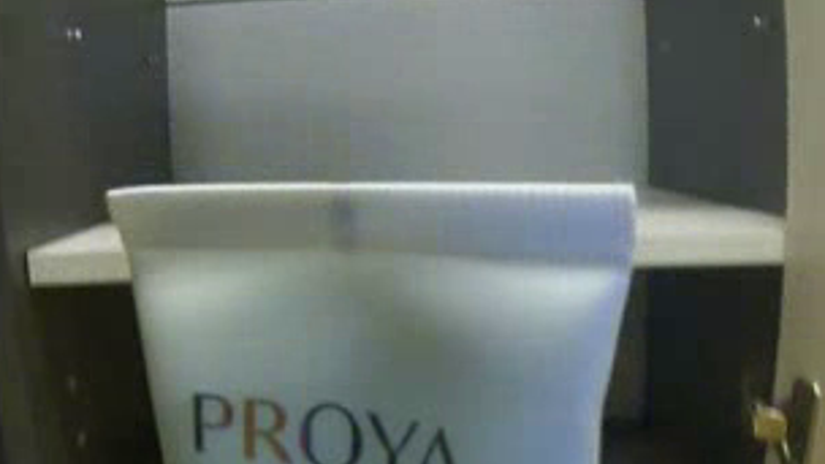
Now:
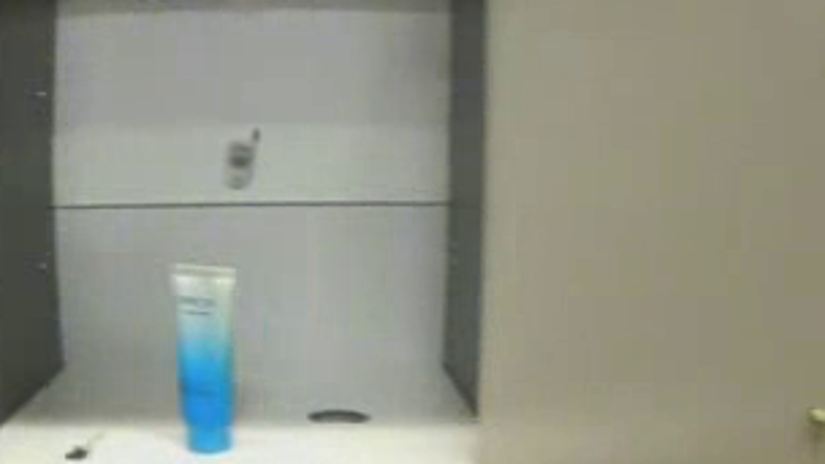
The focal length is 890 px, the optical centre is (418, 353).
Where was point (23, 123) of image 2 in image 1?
out of view
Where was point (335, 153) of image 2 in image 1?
out of view
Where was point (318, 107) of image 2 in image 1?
out of view
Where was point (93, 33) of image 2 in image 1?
out of view
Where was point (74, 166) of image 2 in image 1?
out of view
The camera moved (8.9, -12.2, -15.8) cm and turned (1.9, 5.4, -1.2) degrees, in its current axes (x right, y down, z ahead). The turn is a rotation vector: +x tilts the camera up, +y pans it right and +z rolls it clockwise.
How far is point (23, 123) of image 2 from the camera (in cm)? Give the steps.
In image 1: out of view, so can't triangulate
Depth by eye: about 62.4 cm
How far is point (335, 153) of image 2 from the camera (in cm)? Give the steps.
In image 1: out of view, so can't triangulate
Depth by eye: about 73.7 cm
